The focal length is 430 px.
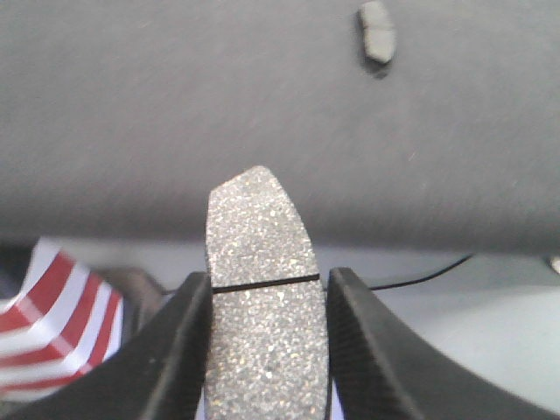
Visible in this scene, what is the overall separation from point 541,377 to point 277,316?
1.18m

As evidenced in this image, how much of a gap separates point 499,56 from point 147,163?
41.3 cm

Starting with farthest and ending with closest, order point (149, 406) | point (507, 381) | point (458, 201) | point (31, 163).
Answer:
point (507, 381) → point (458, 201) → point (31, 163) → point (149, 406)

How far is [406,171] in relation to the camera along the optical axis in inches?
15.67

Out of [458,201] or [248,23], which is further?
[248,23]

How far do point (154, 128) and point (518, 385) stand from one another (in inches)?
41.46

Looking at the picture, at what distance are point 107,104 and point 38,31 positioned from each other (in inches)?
4.65

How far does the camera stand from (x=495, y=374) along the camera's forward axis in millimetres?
1021

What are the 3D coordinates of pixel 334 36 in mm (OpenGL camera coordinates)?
(70, 173, -480)

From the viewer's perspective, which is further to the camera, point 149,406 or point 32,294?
point 32,294

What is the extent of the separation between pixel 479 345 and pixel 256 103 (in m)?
0.95

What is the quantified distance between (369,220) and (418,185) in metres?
0.06

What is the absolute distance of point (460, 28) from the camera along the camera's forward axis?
519 millimetres

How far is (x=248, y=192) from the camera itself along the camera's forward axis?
150mm

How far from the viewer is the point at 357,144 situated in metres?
0.41

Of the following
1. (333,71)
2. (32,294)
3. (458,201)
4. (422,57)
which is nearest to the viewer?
(458,201)

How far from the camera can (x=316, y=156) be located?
39.2 centimetres

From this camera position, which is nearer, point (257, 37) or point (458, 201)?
point (458, 201)

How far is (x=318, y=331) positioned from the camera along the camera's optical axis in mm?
113

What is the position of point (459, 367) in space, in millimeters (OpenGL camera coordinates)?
(32, -29, -73)

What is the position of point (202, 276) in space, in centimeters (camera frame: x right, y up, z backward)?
(-1.9, -2.3, -11.7)

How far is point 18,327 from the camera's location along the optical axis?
0.59 m

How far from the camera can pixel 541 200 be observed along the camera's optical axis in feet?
1.32
